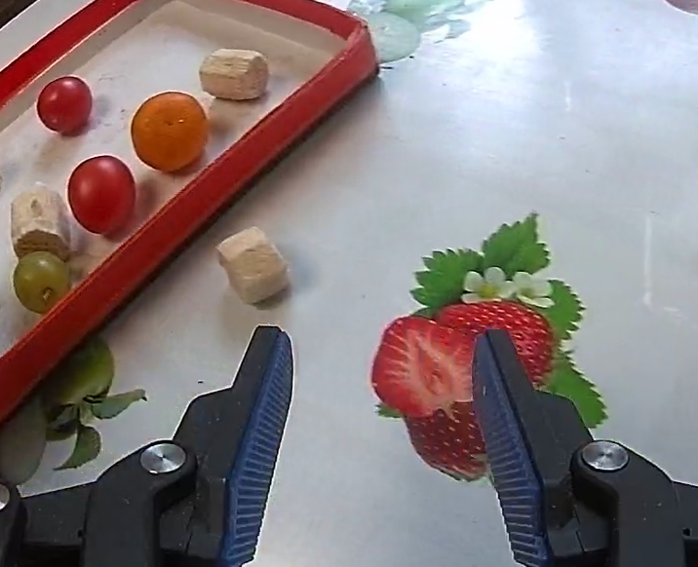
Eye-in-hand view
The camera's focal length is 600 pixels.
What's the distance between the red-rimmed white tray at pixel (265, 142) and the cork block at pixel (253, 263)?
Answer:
Roughly 5.8 centimeters.
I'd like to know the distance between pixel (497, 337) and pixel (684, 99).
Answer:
Roughly 18.0 centimeters.
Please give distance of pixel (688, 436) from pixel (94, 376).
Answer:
Roughly 20.7 centimeters.
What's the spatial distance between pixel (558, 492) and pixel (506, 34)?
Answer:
Roughly 25.1 centimeters.
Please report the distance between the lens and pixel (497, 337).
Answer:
Roughly 11.7 centimeters.
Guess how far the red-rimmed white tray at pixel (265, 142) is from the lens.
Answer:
Roughly 23.4 centimeters.
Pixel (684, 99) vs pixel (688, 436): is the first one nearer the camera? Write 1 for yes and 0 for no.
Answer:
0
